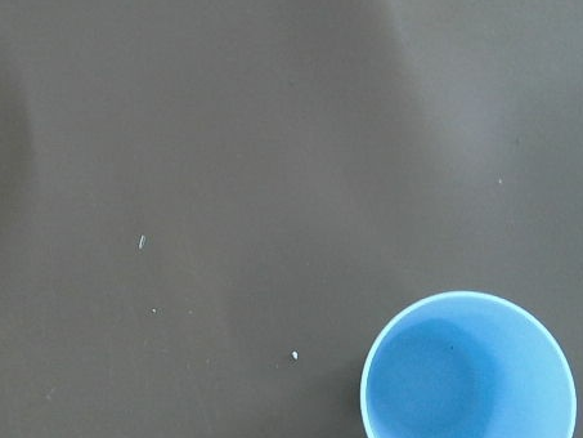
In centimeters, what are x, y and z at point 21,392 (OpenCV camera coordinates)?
(-14.0, 8.9, 30.1)

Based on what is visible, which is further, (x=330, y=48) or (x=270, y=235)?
(x=330, y=48)

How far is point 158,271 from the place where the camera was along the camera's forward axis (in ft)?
1.027

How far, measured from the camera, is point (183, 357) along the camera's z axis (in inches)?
11.92

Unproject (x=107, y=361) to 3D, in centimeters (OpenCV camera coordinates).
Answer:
(-9.5, 7.3, 30.3)

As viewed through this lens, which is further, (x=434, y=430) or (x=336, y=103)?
(x=336, y=103)

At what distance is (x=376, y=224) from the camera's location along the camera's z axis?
0.315 meters

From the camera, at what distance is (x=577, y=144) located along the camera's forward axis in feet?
1.052

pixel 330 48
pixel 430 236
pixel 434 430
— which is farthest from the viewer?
pixel 330 48

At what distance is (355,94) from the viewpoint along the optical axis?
1.085 feet

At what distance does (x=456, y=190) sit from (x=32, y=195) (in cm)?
22.7

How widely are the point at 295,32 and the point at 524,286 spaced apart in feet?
0.601

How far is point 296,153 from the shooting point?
1.065 ft

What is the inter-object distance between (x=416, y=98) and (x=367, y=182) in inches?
2.11

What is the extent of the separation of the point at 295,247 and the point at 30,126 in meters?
0.162

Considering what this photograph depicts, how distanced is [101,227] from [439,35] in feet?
0.694

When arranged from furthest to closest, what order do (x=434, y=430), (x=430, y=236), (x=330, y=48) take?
1. (x=330, y=48)
2. (x=430, y=236)
3. (x=434, y=430)

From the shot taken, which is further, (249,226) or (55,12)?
(55,12)

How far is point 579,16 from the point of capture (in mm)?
336

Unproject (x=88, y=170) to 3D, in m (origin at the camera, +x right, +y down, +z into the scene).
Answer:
(-0.111, -0.026, 0.326)

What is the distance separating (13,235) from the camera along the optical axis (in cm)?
32.0

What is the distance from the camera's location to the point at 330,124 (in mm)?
328

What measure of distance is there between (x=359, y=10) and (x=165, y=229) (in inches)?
6.37
